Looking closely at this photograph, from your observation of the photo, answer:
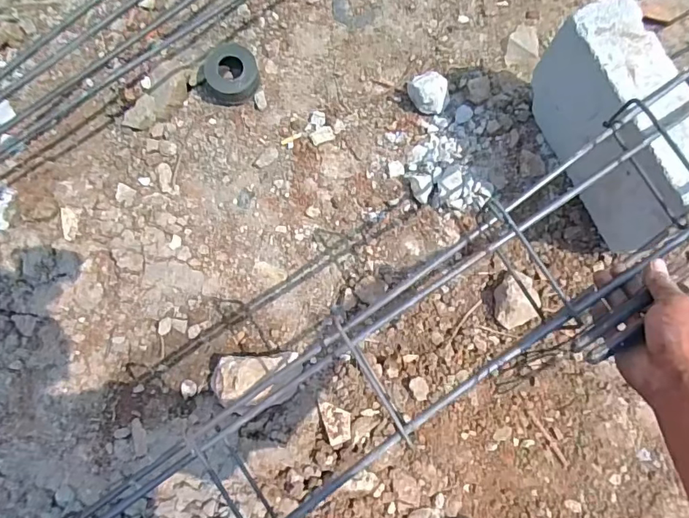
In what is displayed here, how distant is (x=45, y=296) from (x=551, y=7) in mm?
897

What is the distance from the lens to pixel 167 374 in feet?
2.469

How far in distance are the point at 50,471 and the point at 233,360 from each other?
0.318 metres

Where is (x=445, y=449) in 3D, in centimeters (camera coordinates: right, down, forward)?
(14.6, 27.5, 69.9)

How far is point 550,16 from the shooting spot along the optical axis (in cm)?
74.5

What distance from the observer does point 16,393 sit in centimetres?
72.6

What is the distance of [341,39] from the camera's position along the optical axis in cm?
78.6

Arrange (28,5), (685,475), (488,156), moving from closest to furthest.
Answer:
1. (685,475)
2. (488,156)
3. (28,5)

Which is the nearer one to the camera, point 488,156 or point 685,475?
point 685,475

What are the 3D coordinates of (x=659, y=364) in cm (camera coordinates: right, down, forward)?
(23.9, 8.0, 36.5)

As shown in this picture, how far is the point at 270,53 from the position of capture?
79.9cm

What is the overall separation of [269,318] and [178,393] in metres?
0.182

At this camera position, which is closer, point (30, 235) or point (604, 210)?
point (604, 210)

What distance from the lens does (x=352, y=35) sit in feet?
2.580

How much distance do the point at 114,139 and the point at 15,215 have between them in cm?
19.2

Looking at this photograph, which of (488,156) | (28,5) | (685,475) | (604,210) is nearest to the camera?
(685,475)

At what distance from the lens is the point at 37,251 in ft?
2.445

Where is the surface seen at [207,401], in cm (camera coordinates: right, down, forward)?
(-21.2, 22.0, 74.9)

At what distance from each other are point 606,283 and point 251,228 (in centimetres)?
50.7

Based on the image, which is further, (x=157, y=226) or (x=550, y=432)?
(x=157, y=226)

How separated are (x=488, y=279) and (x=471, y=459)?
262 mm

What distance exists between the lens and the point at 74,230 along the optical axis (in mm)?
752

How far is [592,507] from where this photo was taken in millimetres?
684
